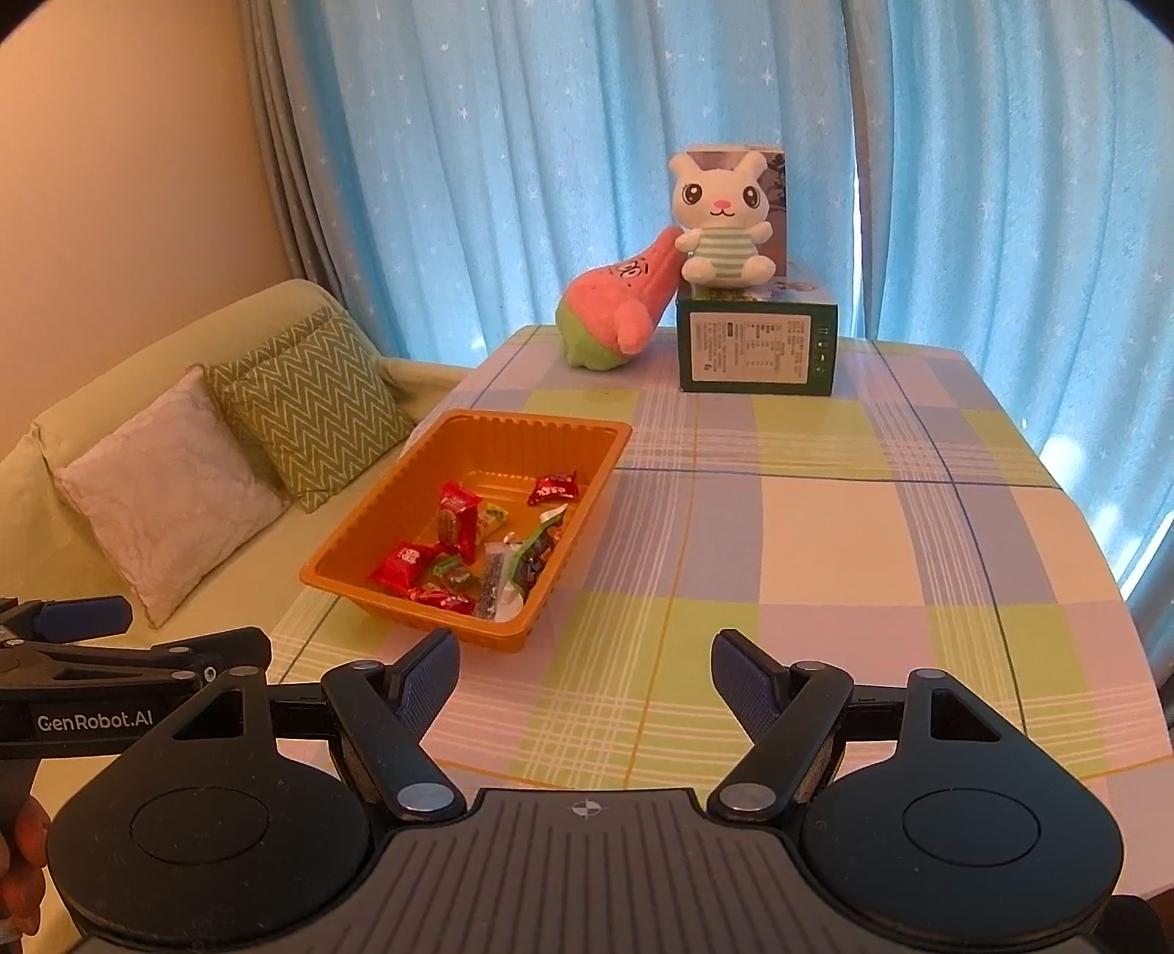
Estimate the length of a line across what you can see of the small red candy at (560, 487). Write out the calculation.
True size ≈ 4.5 cm
Edge pixels: (533, 491), (577, 485)
Size in the image = sqrt((577 - 533)^2 + (491 - 485)^2) = 44 px
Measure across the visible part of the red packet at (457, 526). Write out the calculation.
True size ≈ 6.0 cm
Edge pixels: (455, 552), (461, 487)
Size in the image = sqrt((461 - 455)^2 + (552 - 487)^2) = 65 px
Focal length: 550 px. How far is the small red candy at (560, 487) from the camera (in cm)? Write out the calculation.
Distance from the camera = focal length * true size / size in the image = 550 * 4.5 / 44 = 56.2 cm
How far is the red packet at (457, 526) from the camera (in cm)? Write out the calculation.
Distance from the camera = focal length * true size / size in the image = 550 * 6.0 / 65 = 50.8 cm
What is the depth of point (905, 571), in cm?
42.7
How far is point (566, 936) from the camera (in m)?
0.038
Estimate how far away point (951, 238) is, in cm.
70.0
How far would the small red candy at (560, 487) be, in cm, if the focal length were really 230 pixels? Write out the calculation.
Distance from the camera = focal length * true size / size in the image = 230 * 4.5 / 44 = 23.5 cm
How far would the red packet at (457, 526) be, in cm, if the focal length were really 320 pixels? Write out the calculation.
Distance from the camera = focal length * true size / size in the image = 320 * 6.0 / 65 = 29.5 cm
